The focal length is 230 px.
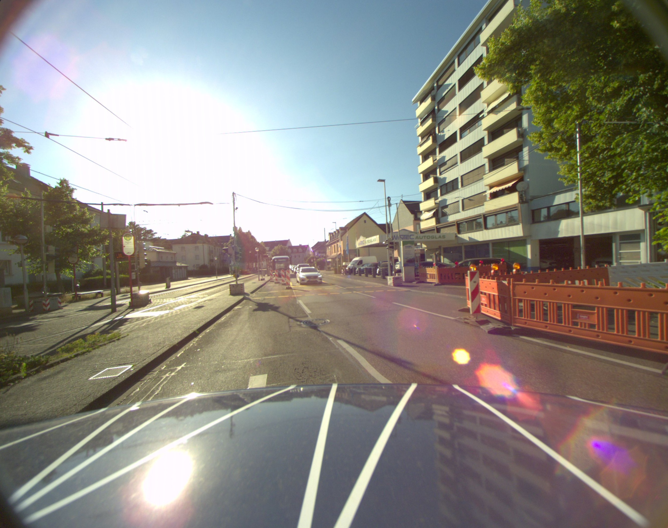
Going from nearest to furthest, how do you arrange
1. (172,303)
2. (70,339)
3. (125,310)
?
1. (70,339)
2. (125,310)
3. (172,303)

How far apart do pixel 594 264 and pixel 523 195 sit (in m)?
7.66

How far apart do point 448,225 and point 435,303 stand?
21780 mm

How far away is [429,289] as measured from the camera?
13.8m

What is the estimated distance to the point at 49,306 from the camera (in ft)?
38.3

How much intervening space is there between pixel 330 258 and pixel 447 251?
1403 inches

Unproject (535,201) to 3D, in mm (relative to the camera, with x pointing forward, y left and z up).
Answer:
(18773, -16042, 5159)

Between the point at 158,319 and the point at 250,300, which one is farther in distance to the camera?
the point at 250,300

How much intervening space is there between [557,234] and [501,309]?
1793 cm

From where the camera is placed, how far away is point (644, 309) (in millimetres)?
3341

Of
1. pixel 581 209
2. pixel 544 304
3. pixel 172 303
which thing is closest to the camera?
pixel 544 304

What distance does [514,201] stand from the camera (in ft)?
64.8

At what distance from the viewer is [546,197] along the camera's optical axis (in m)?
18.0

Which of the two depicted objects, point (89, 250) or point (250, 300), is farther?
point (89, 250)

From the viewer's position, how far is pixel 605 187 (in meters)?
8.52

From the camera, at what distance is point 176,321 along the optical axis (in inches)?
298

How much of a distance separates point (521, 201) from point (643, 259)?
26.2ft

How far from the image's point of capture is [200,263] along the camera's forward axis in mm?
75487

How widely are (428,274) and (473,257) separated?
1339 cm

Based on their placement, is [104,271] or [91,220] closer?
[91,220]

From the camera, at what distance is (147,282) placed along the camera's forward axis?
3592 cm

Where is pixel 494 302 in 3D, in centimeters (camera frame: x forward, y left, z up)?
(547, -371, -84)

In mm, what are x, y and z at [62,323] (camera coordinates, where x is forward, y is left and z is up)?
(9062, 10528, -2197)
